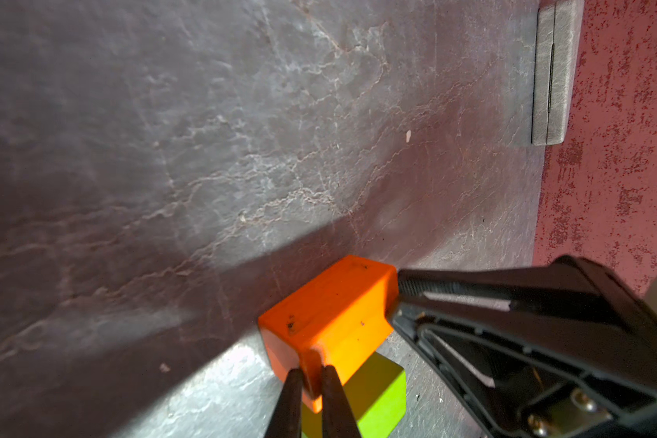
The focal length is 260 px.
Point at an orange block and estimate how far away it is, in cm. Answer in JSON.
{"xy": [326, 326], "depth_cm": 9.6}
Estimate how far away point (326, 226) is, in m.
0.13
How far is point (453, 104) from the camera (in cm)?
20.6
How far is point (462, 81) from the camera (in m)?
0.21
